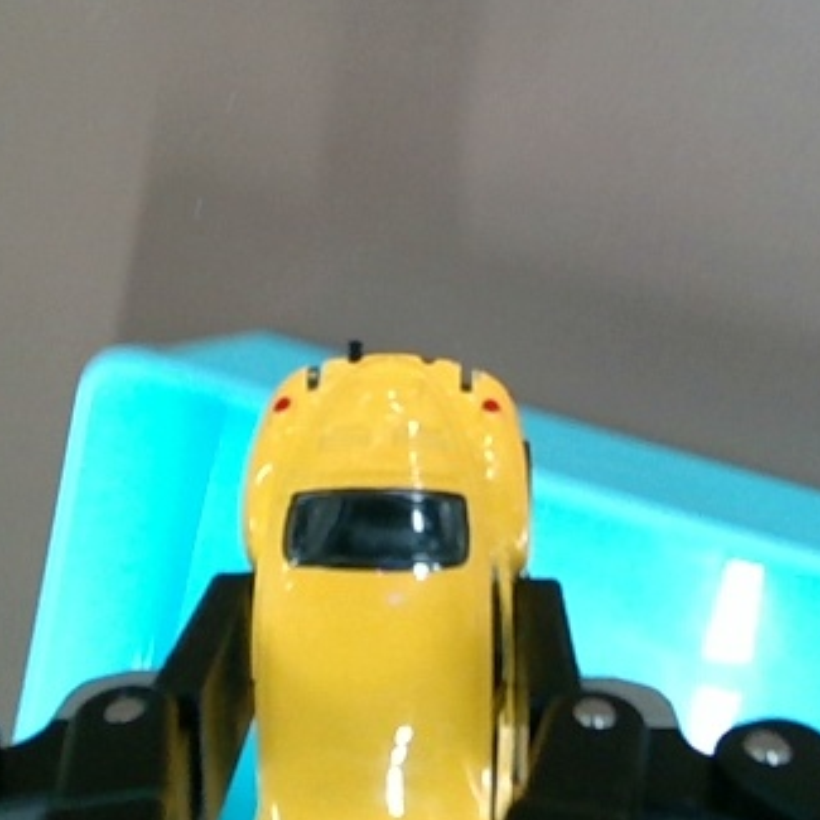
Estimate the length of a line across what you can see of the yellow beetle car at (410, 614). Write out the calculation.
Actual size ≈ 3.9 cm
Endpoints: (253, 614), (510, 614)
Size in pixels = 510 - 253 = 257 px
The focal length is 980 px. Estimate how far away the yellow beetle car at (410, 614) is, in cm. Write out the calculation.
Depth = focal length · actual size / size in pixels = 980 · 3.9 / 257 = 14.9 cm
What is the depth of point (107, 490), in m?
0.275
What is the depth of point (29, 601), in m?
0.388
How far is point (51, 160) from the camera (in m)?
0.364
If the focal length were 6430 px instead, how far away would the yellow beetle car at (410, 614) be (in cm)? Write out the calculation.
Depth = focal length · actual size / size in pixels = 6430 · 3.9 / 257 = 97.6 cm
